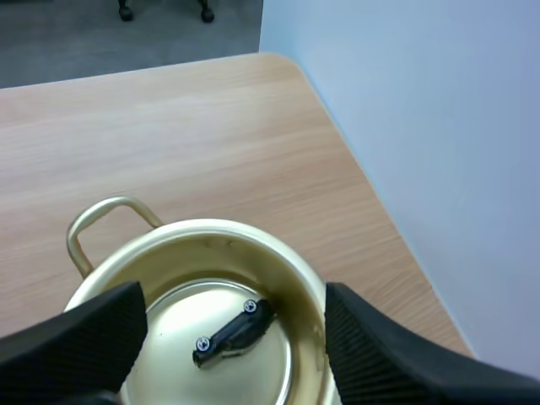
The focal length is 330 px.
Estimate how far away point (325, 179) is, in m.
0.34
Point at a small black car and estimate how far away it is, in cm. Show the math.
Location: (229, 335)
Opposite edges: (195, 365), (271, 306)
Size in pixels = √((271 - 195)² + (365 - 306)²) = 96 px
Actual size ≈ 6.6 cm
Distance = focal length × actual size / size in pixels = 330 × 6.6 / 96 = 22.7 cm
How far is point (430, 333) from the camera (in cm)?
27.1
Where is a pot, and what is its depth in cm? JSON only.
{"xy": [254, 240], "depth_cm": 22.4}
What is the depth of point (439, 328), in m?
0.27
